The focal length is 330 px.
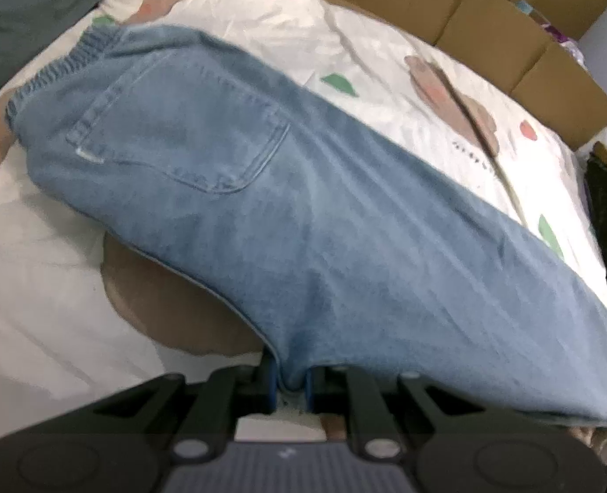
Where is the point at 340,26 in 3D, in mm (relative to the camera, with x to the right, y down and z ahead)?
(66, -381, 465)

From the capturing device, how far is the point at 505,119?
0.508 metres

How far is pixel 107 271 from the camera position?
0.214 meters

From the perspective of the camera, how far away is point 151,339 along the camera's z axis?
0.204 meters

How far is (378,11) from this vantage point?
60.1 centimetres

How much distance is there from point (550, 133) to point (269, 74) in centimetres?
66.6

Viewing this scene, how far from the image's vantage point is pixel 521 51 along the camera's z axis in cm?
48.2

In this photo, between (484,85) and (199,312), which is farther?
(484,85)

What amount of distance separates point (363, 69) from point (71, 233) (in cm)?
42.1

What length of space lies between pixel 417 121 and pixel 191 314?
364mm

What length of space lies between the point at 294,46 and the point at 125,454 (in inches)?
18.80

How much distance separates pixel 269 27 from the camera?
402 mm

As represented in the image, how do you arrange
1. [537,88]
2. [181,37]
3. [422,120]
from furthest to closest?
[537,88], [422,120], [181,37]

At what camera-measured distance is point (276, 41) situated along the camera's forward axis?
1.288 feet

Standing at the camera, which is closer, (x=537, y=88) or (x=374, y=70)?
(x=374, y=70)

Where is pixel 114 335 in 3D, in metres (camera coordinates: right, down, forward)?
(-0.136, 0.062, 0.200)

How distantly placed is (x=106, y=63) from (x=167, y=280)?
0.675 ft

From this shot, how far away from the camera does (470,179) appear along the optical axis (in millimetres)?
378

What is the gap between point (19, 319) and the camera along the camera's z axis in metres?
0.178

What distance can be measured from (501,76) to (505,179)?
0.347 meters

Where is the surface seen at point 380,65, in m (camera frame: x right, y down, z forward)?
(0.120, -0.280, 0.438)

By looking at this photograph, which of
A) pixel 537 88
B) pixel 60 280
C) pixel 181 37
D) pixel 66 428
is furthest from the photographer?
pixel 537 88

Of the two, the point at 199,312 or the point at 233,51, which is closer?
the point at 199,312
